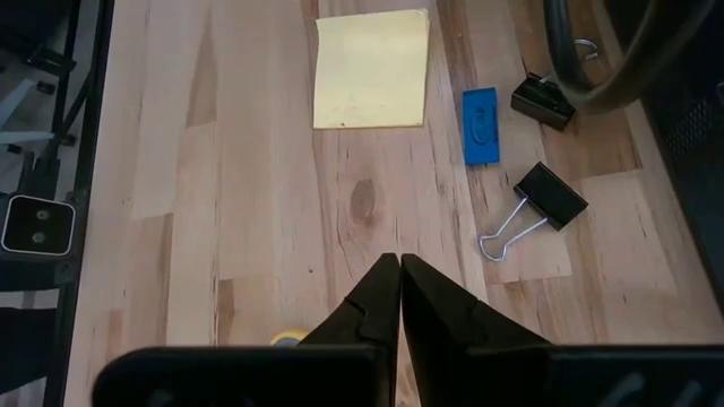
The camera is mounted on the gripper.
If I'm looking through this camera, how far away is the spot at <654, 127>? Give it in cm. The camera is 18.7cm from the spot at <654, 127>.
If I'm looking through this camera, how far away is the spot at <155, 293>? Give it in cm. The camera is 26.9cm from the spot at <155, 293>.
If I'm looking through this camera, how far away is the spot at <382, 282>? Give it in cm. The camera is 8.3cm from the spot at <382, 282>.
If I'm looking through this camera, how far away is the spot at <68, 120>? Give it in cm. The camera is 34.0cm from the spot at <68, 120>.
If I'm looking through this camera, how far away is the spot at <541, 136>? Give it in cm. The camera is 20.6cm from the spot at <541, 136>.
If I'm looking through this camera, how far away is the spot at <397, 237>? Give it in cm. The camera is 22.0cm from the spot at <397, 237>.
